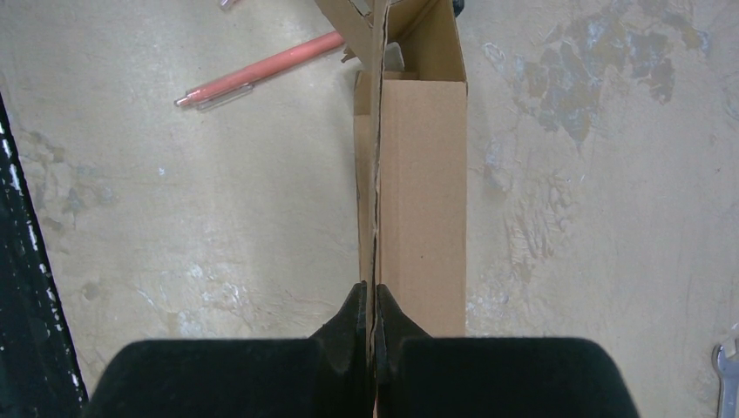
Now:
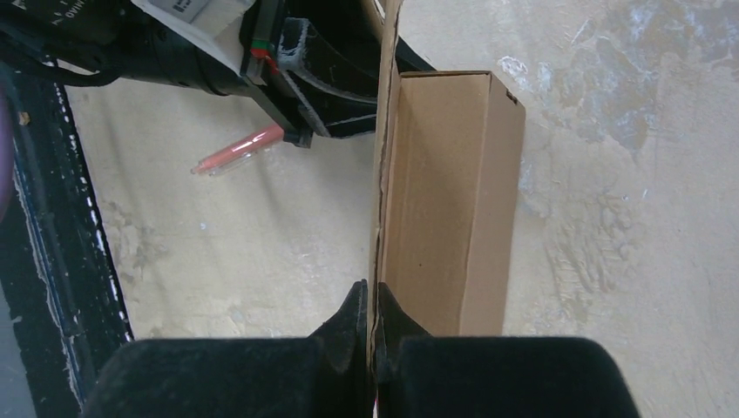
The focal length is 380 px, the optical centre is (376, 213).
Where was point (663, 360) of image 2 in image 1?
[580, 313]
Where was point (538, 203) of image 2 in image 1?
[502, 178]
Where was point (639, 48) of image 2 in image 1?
[591, 57]
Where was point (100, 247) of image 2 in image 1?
[14, 185]
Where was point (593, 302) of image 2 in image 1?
[536, 266]
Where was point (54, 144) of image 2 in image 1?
out of view
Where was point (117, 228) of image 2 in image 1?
[41, 164]
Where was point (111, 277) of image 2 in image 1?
[29, 222]
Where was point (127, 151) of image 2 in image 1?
[62, 73]
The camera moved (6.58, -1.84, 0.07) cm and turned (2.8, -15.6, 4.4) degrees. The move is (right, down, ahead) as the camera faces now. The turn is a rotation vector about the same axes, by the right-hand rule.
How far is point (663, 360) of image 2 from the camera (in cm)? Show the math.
In image 1: (580, 313)
Lens distortion: small
With the camera's turn undone = (580, 313) rotated by (-2.8, 15.6, -4.4) degrees = (756, 334)
Parallax in x = 756 − 663 = 93 px
Pixels from centre = 756 − 376 = 380 px
Depth = (focal length × move right − pixels from centre × move ahead) ÷ parallax = (380 × 6.58 − 380 × 0.07) ÷ 93 = (2500.4 − 26.6) ÷ 93 = 2473.8 ÷ 93 = 26.6 cm
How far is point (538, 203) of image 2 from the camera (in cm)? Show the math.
In image 1: (502, 178)
Lens distortion: small
With the camera's turn undone = (502, 178) rotated by (-2.8, 15.6, -4.4) degrees = (628, 178)
Parallax in x = 628 − 538 = 90 px
Pixels from centre = 628 − 376 = 252 px
Depth = (focal length × move right − pixels from centre × move ahead) ÷ parallax = (380 × 6.58 − 252 × 0.07) ÷ 90 = (2500.4 − 17.64) ÷ 90 = 2482.76 ÷ 90 = 27.6 cm
